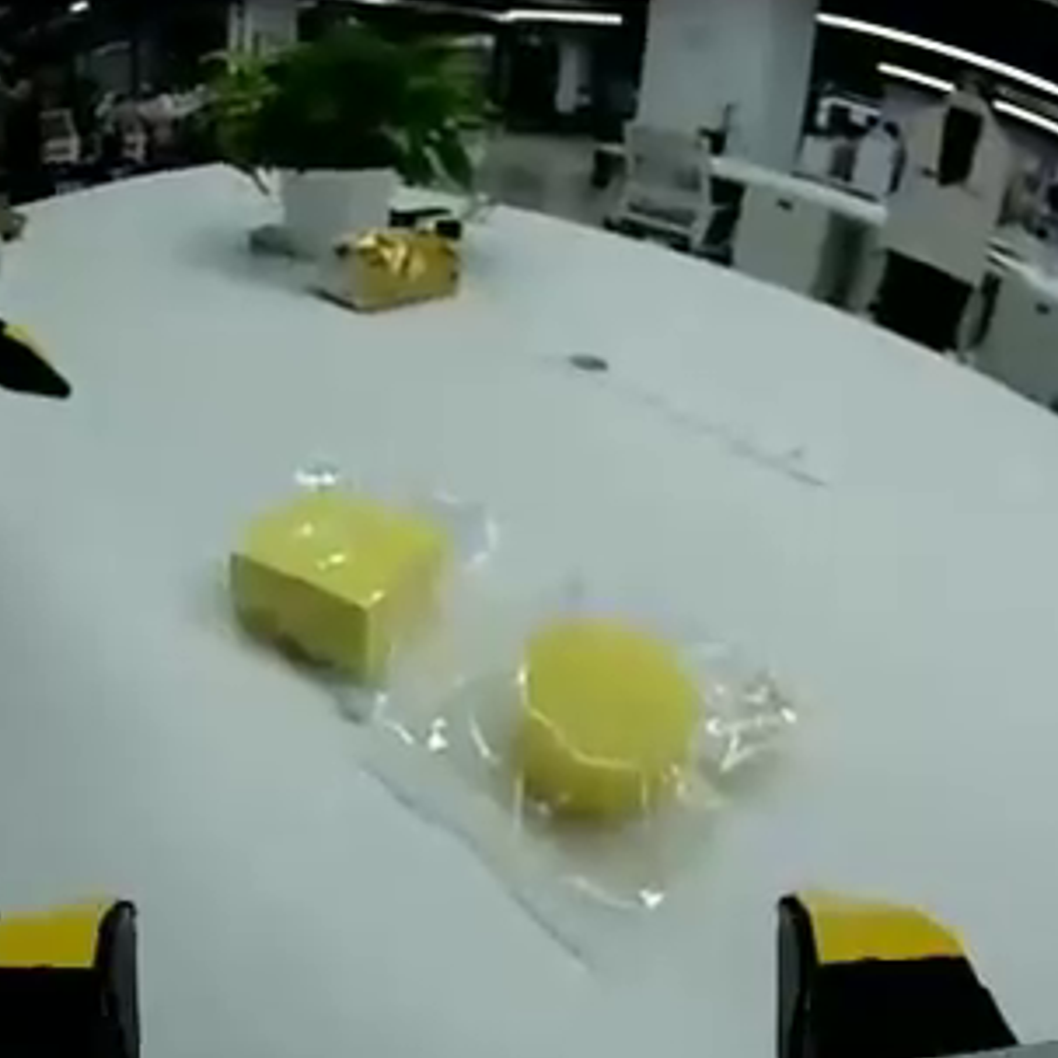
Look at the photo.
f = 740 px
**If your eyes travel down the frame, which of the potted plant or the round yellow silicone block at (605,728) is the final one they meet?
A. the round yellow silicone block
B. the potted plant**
A

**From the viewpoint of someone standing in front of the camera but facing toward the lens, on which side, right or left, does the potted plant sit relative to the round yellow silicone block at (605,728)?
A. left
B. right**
B

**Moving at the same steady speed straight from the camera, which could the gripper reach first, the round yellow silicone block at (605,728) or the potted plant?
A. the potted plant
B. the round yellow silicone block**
B

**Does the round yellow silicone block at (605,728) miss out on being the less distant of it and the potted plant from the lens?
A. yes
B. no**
B

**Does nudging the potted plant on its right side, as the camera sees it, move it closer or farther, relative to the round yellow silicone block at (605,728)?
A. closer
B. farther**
B

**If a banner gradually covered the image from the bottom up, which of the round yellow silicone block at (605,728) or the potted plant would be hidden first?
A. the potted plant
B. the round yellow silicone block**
B

